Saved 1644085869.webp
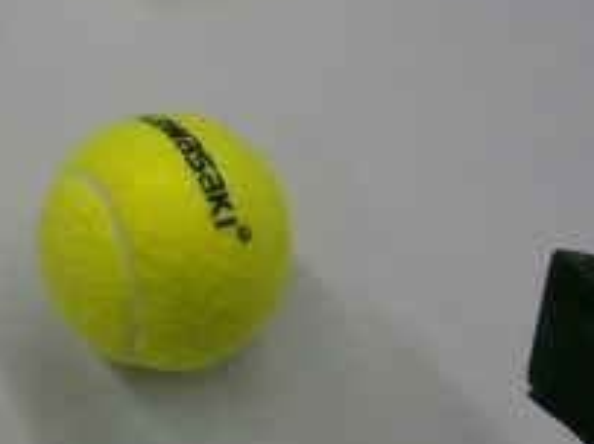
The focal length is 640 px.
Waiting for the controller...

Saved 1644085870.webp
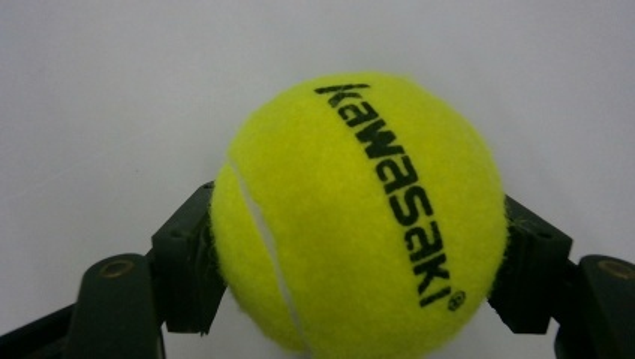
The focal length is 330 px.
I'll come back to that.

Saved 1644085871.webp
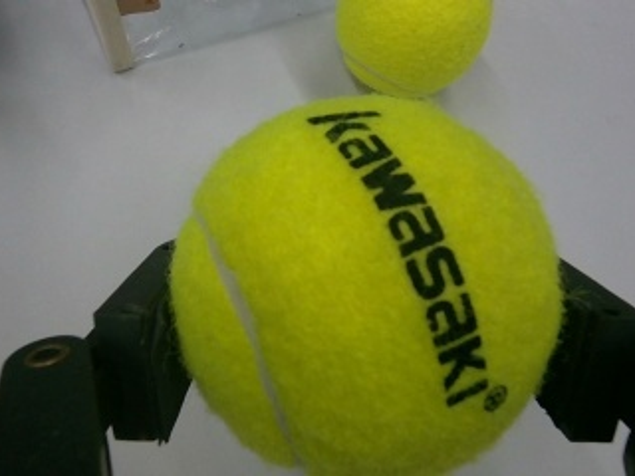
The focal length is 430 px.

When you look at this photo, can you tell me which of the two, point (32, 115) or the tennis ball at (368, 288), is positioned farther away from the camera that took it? Point (32, 115)
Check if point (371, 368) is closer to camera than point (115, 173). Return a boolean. True
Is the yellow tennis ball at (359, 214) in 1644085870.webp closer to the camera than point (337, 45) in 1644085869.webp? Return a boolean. True
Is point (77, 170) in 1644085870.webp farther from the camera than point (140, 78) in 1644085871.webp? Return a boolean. False
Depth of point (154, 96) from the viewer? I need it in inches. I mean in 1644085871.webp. ~8.1 in
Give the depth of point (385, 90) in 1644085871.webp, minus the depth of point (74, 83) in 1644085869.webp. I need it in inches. -2.1 in
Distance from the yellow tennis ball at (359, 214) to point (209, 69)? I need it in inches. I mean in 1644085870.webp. ~4.6 in
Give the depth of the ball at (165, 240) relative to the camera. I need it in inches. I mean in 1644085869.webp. ~5.3 in
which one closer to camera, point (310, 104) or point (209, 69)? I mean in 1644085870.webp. Point (310, 104)
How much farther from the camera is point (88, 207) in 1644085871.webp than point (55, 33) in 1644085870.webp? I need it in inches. 1.6 in
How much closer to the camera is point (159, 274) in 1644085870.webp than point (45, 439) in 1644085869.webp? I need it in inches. 3.6 in
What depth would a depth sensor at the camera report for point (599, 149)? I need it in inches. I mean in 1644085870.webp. ~5.3 in
